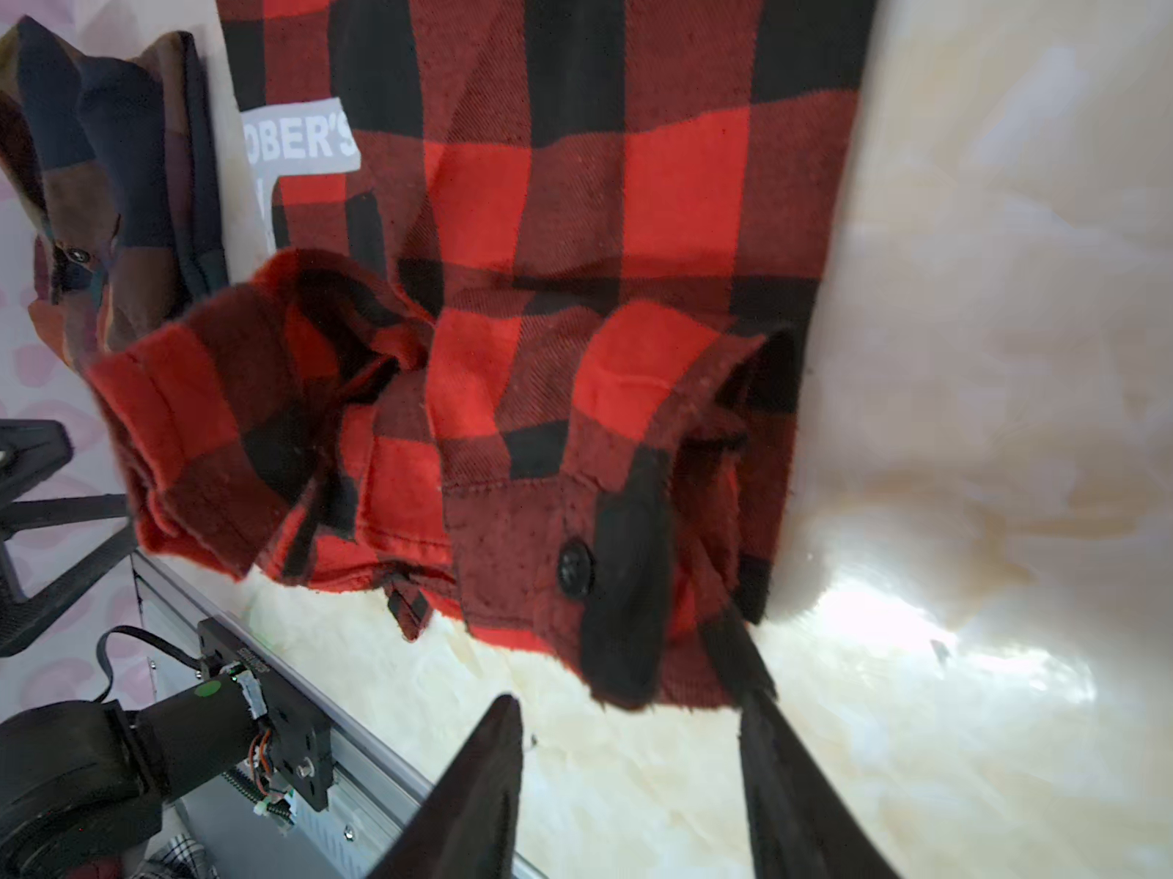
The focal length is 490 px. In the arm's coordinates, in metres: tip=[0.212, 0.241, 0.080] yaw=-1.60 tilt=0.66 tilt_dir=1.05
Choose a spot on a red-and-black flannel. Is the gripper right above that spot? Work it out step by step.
Red-and-black flannel: pixel (490, 425)
Going straight down, the gripper lands at: (652, 684)
Gap right in the image ≈ -0.056 m
Gap up in the image ≈ 0.046 m
Image right, in the arm's axes = (cos(yaw), sin(yaw)) = (cos(-1.60), sin(-1.60)) = (-0.029, -1.000)
Image up, in the arm's axes = (-sin(yaw), cos(yaw)) = (1.000, -0.029)
Move = gap right · image right + gap up · image up = -0.056 · (-0.029, -1.000) + 0.046 · (1.000, -0.029) = (0.048, 0.055) m
Target = tip + move = (0.212, 0.241) + (0.048, 0.055) = (0.260, 0.296) m
Length of the move = √(0.048² + 0.055²) = 0.073 m
Lined up (within 0.02 m)? 0.073 ≥ 0.02, so no
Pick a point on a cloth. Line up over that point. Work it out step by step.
Cloth: pixel (94, 130)
Going straight down, the gripper lands at: (652, 684)
Gap right in the image ≈ -0.383 m
Gap up in the image ≈ 0.183 m
Image right, in the arm's axes = (cos(yaw), sin(yaw)) = (cos(-1.60), sin(-1.60)) = (-0.029, -1.000)
Image up, in the arm's axes = (-sin(yaw), cos(yaw)) = (1.000, -0.029)
Move = gap right · image right + gap up · image up = -0.383 · (-0.029, -1.000) + 0.183 · (1.000, -0.029) = (0.194, 0.378) m
Target = tip + move = (0.212, 0.241) + (0.194, 0.378) = (0.406, 0.619) m
Length of the move = √(0.194² + 0.378²) = 0.425 m
Lined up to begin with (within 0.02 m)? 0.425 ≥ 0.02, so no
